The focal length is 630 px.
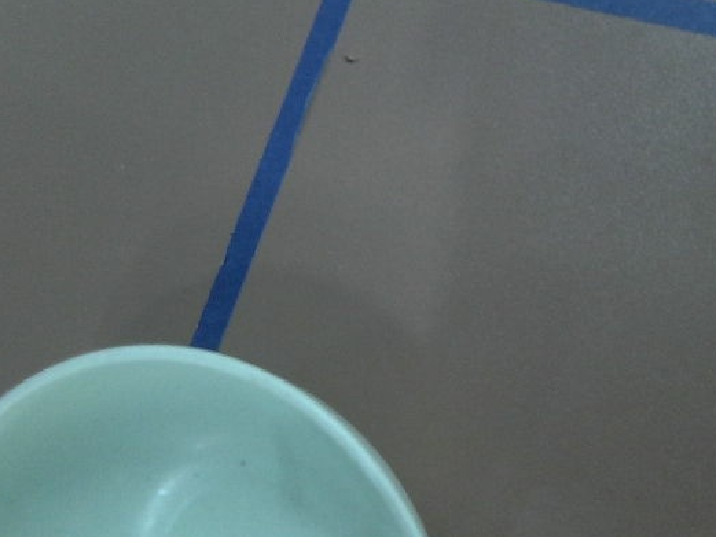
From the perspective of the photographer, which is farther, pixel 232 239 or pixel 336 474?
pixel 232 239

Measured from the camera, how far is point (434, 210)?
0.633ft

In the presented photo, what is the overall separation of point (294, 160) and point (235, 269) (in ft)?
0.133

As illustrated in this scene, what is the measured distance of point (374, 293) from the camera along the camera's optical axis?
0.195 meters

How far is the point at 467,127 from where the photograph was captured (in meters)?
0.194

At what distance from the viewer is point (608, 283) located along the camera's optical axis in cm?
17.7

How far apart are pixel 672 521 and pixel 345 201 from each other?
0.130 m

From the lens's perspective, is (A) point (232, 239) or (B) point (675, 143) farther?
(A) point (232, 239)

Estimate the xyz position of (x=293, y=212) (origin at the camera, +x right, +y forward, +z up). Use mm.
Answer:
(-21, 205, 18)

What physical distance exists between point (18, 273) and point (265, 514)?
0.124 metres

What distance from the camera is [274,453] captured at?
18.6 cm

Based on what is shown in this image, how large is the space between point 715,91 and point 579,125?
0.038 meters

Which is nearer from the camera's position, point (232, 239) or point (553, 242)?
point (553, 242)

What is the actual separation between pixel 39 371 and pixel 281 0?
5.96 inches

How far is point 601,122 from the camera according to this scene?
18.3 centimetres

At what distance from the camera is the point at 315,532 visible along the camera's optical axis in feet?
0.604

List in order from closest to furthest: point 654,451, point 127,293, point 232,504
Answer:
point 654,451 → point 232,504 → point 127,293

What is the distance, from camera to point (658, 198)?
0.177m

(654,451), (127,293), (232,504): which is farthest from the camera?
(127,293)

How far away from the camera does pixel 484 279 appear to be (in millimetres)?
186

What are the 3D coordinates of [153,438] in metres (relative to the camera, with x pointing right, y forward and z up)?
(-0.060, 0.187, -0.050)

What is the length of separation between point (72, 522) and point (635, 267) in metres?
0.179

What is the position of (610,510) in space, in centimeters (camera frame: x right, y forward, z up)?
(6.9, 17.0, -6.6)
